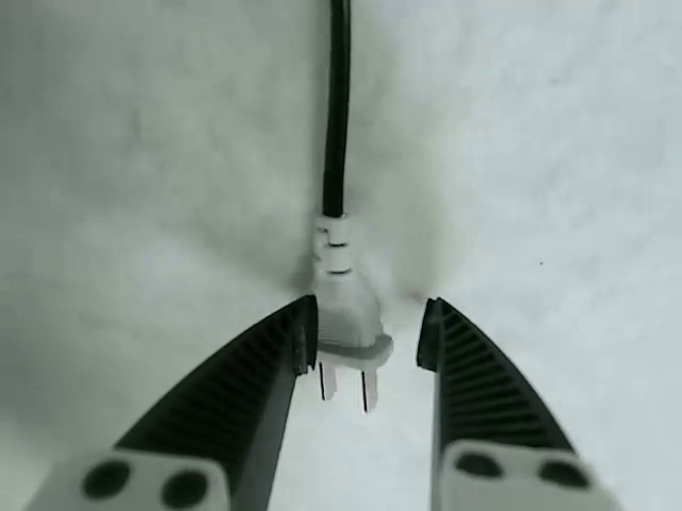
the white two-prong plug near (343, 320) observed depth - 12 centimeters
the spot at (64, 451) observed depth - 16 centimeters
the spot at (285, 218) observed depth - 12 centimeters
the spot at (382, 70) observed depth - 10 centimeters
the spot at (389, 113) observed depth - 10 centimeters
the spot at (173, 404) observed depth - 9 centimeters
